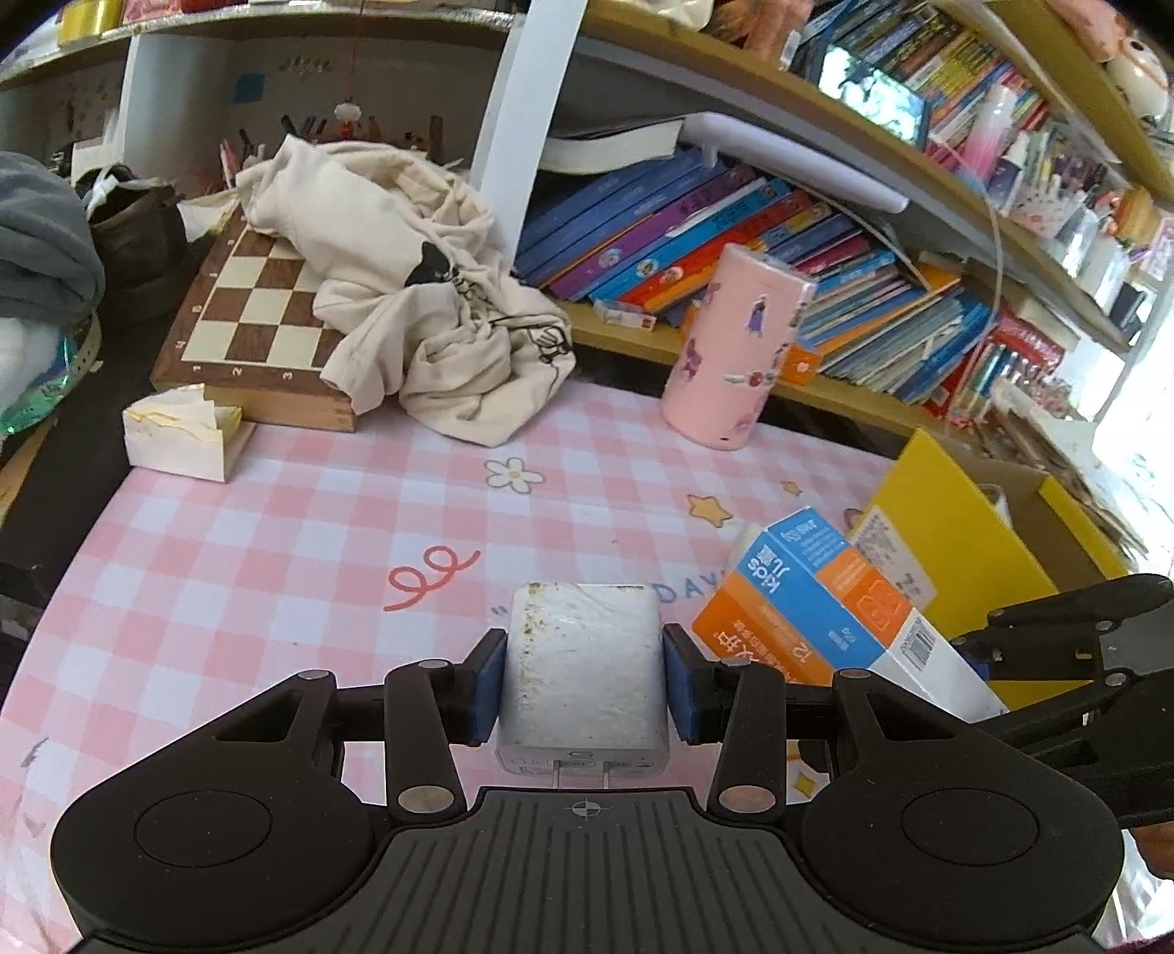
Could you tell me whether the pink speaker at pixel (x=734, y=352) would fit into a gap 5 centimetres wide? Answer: No
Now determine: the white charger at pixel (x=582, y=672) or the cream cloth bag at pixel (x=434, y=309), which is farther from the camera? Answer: The cream cloth bag
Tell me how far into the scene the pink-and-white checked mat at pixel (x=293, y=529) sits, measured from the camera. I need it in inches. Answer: 11 inches
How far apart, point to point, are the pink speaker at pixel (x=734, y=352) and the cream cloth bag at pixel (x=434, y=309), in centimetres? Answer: 23 centimetres
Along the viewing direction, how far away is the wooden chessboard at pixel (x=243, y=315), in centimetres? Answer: 30 centimetres
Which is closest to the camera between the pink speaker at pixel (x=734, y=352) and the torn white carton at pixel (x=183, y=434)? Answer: The torn white carton
